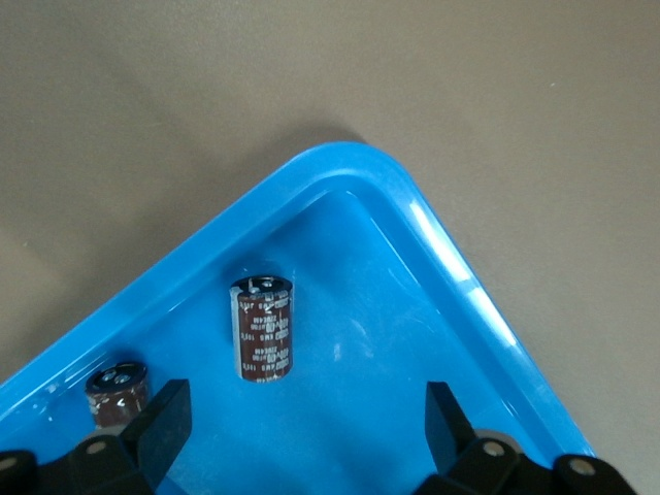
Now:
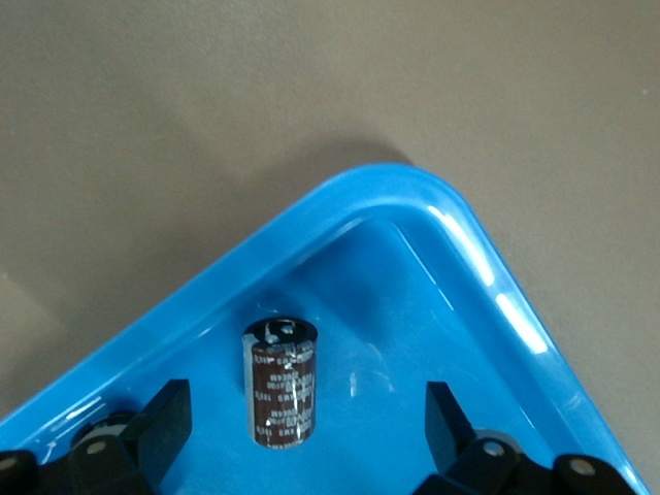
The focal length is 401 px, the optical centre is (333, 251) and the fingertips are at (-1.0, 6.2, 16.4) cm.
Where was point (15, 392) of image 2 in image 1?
[30, 347]
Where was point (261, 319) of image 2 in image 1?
[245, 277]
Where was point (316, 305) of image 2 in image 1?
[291, 265]
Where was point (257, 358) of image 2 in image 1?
[242, 304]
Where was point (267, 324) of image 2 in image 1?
[250, 279]
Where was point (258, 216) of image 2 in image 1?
[240, 188]
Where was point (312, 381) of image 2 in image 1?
[288, 324]
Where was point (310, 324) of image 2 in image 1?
[287, 280]
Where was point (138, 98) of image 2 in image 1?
[139, 92]
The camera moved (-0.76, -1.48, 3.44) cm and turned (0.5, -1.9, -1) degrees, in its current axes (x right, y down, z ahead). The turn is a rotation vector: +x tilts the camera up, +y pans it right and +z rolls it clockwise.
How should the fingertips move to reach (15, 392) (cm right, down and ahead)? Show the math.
Match in image 1: (30, 347)
Lens distortion: small
Corrected for the turn = (30, 347) rotated by (-0.5, 1.9, 1) degrees = (48, 343)
Shift in y = 343 - 392 = -49 px
Pixels from centre = 343 - 251 = 92 px
Depth = (focal length * move down - pixels from centre * move ahead) / shift = (401 * (-1.48) - 92 * 3.44) / (-49) = (-593.48 - 316.48) / (-49) = -909.96 / (-49) = 18.6 cm
Right of the camera ~ -14.9 cm
Down from the camera ~ 6.6 cm
From the fingertips = (right, down, depth) - fingertips = (-14.9, 6.6, 18.6) - (-1.0, 6.2, 16.4) = (-13.9, 0.4, 2.2) cm
Would the fingertips close on that exact spot? no
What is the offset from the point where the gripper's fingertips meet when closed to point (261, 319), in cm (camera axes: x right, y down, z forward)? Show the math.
Match in image 1: (245, 277)
Lens distortion: small
Corrected for the turn = (245, 277) rotated by (-0.5, 1.9, 1) degrees = (258, 279)
Shift in y = 279 - 319 = -40 px
Pixels from centre = 279 - 251 = 28 px
Depth = (focal length * move down - pixels from centre * move ahead) / shift = (401 * (-1.48) - 28 * 3.44) / (-40) = (-593.48 - 96.32) / (-40) = -689.8 / (-40) = 17.2 cm
Right of the camera = (x - centre x) * depth / focal length = (261 - 333) * 17.2 / 401 = -3.1 cm
Down from the camera = (y - centre y) * depth / focal length = (319 - 251) * 17.2 / 401 = 2.9 cm
From the fingertips = (right, down, depth) - fingertips = (-3.1, 2.9, 17.2) - (-1.0, 6.2, 16.4) = (-2.1, -3.3, 0.8) cm
Would the fingertips close on that exact spot? no
